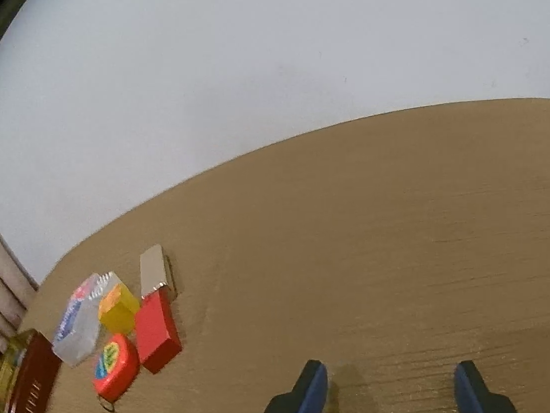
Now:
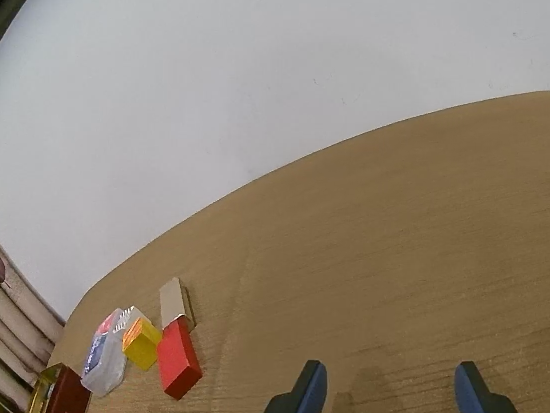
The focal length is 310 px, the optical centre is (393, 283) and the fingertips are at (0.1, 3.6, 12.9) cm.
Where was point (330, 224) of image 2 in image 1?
[321, 203]
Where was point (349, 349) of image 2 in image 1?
[335, 334]
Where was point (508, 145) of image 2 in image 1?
[508, 145]
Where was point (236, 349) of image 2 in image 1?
[218, 323]
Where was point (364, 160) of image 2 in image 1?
[361, 144]
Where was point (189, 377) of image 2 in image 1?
[169, 350]
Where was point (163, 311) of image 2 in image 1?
[143, 278]
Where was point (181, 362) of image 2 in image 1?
[160, 334]
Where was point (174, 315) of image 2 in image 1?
[155, 284]
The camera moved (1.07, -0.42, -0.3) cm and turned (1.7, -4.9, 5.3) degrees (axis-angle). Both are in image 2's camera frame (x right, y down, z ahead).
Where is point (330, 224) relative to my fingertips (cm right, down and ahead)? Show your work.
Match in image 1: (321, 203)
Lens distortion: small
Without the rotation = (321, 203) rotated by (-1.7, 4.9, -5.3) degrees = (342, 220)
Disparity in x = 342 - 330 = 12 px
Pixels from centre = 342 - 393 = -51 px
Depth = (focal length × move right - pixels from centre × move ahead) / disparity = (310 × 1.07 - (-51) × (-0.3)) / 12 = (331.7 - 15.3) / 12 = 316.4 / 12 = 26.4 cm
Right of the camera ≈ -5.5 cm
Down from the camera ≈ -5.1 cm
Offset = (right, down, depth) - fingertips = (-5.5, -5.1, 26.4) - (0.1, 3.6, 12.9) = (-5.6, -8.7, 13.5) cm
Between the fingers? no
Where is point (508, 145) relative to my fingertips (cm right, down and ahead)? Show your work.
Match in image 1: (508, 145)
Lens distortion: too large to triangulate
Estimated depth ≈ 25.6 cm
Right of the camera ≈ 10.9 cm
Down from the camera ≈ -12.9 cm
Offset = (right, down, depth) - fingertips = (10.9, -12.9, 25.6) - (0.1, 3.6, 12.9) = (10.8, -16.5, 12.7) cm
Between the fingers? no
